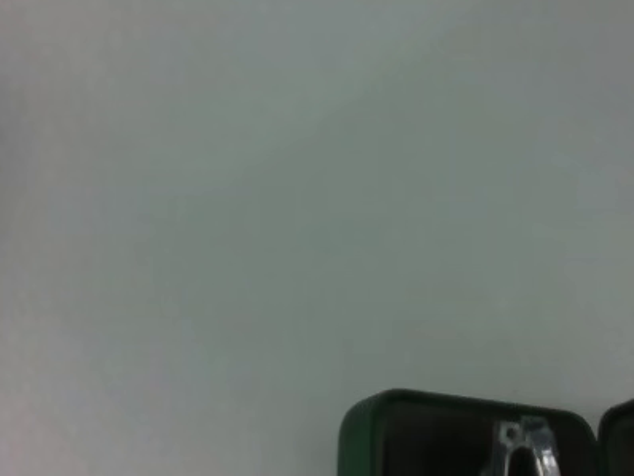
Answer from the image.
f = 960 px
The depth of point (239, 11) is 29 centimetres.
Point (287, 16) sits 29 centimetres from the camera.
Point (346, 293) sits 26 centimetres from the camera.
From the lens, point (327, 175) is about 27 centimetres away.
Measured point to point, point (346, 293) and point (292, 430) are 4 centimetres apart.
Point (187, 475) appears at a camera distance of 24 centimetres.
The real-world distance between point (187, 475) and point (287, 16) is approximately 14 centimetres.
